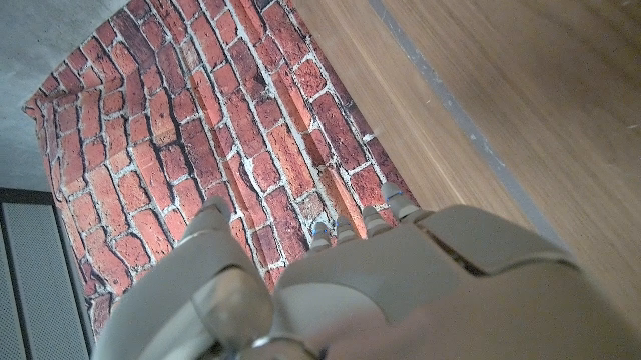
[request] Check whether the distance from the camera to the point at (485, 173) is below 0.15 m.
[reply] Nope
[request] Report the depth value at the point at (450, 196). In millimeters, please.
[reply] The depth is 319 mm.
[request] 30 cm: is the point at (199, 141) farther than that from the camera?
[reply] Yep
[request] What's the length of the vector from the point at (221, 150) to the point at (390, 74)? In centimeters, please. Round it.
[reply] They're about 45 cm apart.
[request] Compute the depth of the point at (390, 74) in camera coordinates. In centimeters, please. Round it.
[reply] About 30 cm.
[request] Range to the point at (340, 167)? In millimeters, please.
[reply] 521 mm from the camera.
